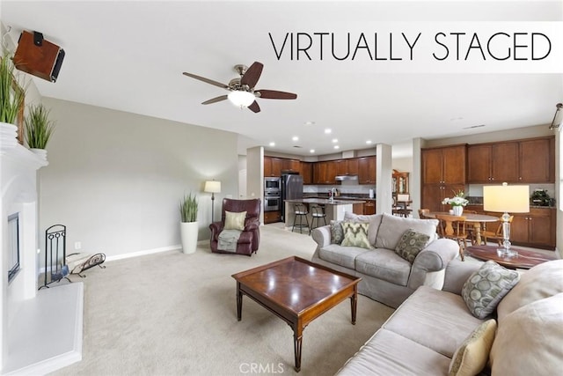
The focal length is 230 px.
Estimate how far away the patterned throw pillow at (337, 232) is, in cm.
332.6
